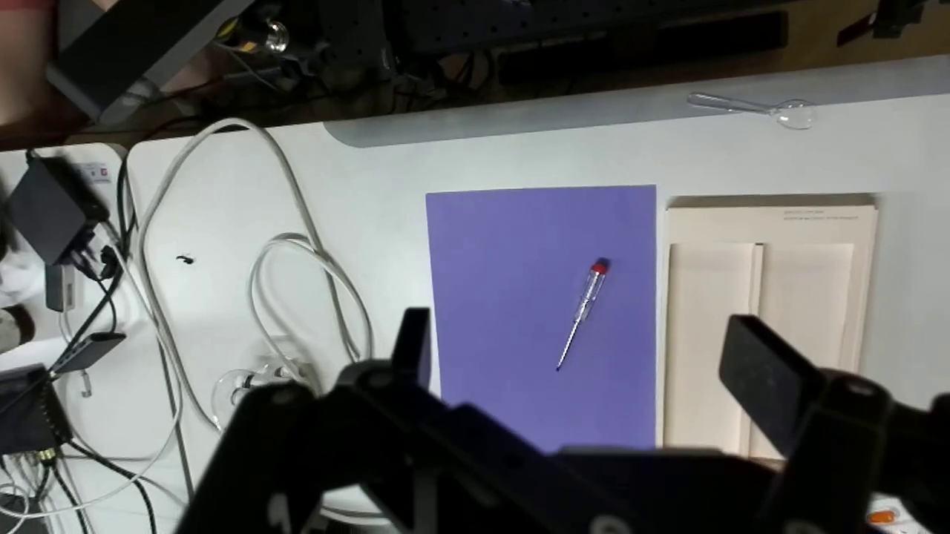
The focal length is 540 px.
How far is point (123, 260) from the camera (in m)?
0.78
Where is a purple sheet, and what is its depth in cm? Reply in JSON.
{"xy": [519, 239], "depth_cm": 62.3}
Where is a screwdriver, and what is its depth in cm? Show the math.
Pixel: (598, 269)
Edge pixels: (558, 370), (603, 259)
Apparent size = sqrt((603 - 558)**2 + (370 - 259)**2) = 120 px
Actual size ~ 14.3 cm
Depth = focal length * actual size / apparent size = 540 * 14.3 / 120 = 64.3 cm
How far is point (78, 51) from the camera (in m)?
0.29
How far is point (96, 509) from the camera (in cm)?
92.0
